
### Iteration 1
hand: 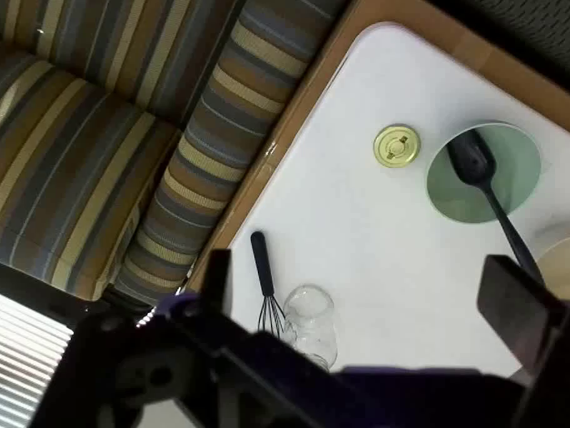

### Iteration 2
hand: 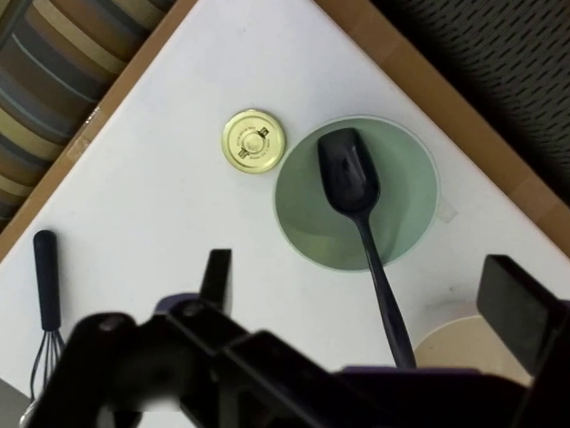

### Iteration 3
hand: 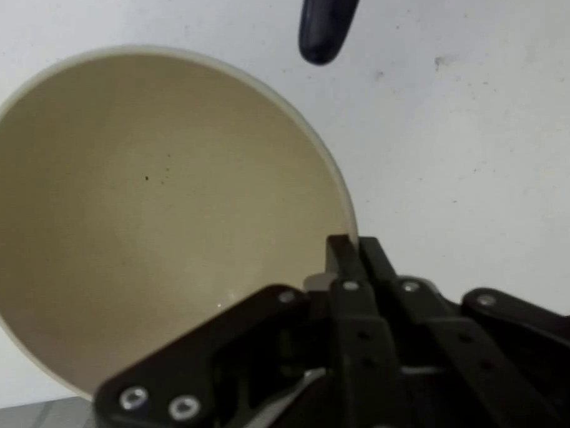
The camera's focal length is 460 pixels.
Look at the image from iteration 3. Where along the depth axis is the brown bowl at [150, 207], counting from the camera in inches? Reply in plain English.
Close to 8.3 inches.
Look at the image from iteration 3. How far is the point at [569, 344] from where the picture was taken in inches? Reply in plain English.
That's 4.1 inches.
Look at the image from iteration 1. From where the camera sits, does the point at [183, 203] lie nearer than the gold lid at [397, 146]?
No
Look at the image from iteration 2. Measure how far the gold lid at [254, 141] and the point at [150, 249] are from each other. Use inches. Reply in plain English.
It comes to 7.1 inches.
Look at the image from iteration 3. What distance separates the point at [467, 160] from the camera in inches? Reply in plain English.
About 11.3 inches from the camera.
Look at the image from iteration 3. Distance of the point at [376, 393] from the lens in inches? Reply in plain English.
Roughly 3.1 inches from the viewpoint.
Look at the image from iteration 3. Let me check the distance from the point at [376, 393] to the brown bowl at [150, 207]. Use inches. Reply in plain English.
The distance is about 6.2 inches.
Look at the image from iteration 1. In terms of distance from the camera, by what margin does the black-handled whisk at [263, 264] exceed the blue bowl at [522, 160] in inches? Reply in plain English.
Approximately 6.0 inches.
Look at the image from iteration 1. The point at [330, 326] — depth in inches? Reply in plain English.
Close to 34.3 inches.
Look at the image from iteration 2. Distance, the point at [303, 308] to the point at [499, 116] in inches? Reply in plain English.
~13.0 inches
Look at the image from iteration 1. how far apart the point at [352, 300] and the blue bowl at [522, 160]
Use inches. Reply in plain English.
Somewhere around 14.5 inches.
